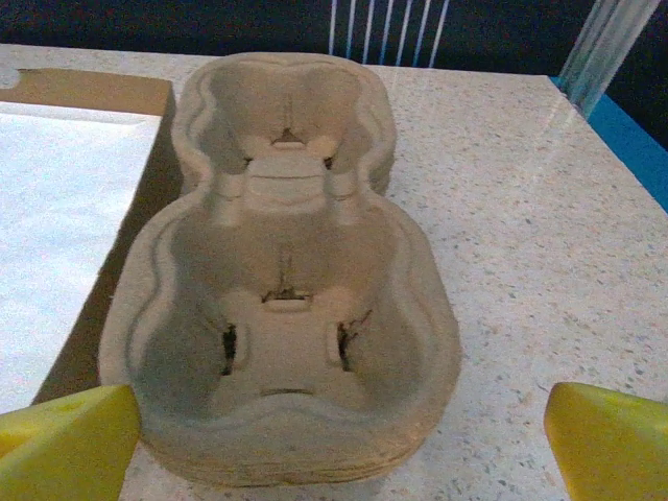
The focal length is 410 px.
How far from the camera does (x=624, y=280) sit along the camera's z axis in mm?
244

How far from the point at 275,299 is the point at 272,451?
79mm

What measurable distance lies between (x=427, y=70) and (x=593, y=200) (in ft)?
0.709

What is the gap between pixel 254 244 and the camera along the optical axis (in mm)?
159

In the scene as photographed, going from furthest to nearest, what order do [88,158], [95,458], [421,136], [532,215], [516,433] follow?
[421,136], [532,215], [88,158], [516,433], [95,458]

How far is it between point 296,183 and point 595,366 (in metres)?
0.173

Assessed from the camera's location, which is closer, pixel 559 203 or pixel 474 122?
pixel 559 203

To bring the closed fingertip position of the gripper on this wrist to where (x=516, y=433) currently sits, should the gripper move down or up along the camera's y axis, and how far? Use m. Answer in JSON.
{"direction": "down", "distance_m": 0.044}

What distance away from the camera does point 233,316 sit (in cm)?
16.0

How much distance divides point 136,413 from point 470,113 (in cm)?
35.9

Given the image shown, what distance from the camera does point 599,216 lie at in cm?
28.3

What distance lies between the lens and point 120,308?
12.0 cm

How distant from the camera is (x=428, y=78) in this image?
406 mm

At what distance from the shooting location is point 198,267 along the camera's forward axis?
14.9cm

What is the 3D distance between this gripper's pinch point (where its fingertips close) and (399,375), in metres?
0.036

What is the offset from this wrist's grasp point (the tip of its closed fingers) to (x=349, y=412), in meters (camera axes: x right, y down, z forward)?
(0.002, 0.006, 0.013)

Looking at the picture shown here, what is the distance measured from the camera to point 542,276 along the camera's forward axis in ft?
0.790

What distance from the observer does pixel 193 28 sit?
40.2 cm

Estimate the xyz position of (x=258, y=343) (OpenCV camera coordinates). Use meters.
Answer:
(-0.029, 0.034, 0.156)

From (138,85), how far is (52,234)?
112mm

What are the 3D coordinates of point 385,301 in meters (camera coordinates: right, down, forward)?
(0.017, 0.016, 0.141)

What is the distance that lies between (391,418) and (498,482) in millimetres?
93

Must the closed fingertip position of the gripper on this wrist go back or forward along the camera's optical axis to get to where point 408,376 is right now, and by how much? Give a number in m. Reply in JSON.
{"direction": "forward", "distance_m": 0.026}

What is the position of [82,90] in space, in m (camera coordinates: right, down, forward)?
(-0.155, -0.101, 0.248)

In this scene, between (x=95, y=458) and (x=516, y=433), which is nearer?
(x=95, y=458)

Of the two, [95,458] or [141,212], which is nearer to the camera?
[95,458]

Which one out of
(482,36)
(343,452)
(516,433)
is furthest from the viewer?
(482,36)
